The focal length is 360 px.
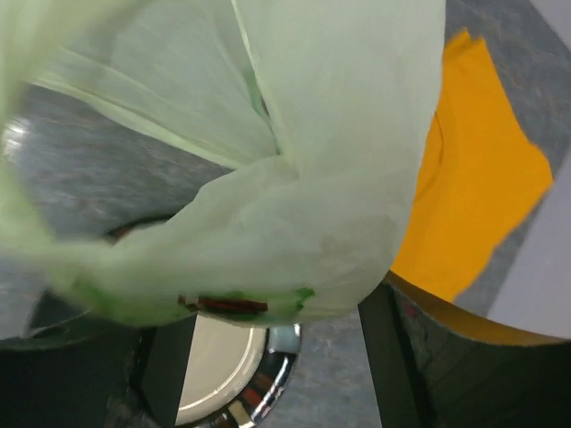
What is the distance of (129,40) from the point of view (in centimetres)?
27.9

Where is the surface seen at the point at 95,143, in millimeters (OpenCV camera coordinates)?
(-153, -57, 287)

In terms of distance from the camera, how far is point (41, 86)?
27.0 centimetres

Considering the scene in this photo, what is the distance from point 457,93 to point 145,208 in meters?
0.343

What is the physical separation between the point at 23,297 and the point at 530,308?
21.92 inches

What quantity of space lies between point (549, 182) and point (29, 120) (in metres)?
0.554

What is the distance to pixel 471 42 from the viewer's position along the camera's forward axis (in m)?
0.394

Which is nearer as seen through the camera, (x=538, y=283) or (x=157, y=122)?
(x=157, y=122)

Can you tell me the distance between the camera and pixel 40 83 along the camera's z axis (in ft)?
0.883

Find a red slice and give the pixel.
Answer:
(224, 306)

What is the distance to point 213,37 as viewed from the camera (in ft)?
0.956

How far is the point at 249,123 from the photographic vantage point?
30.4 cm

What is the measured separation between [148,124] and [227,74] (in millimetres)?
78

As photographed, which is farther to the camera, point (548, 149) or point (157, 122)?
point (548, 149)

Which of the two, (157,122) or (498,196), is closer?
(157,122)

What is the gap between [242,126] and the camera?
0.305m

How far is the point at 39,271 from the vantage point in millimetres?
283

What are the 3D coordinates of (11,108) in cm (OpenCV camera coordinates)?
(-20.6, -7.9, 26.5)
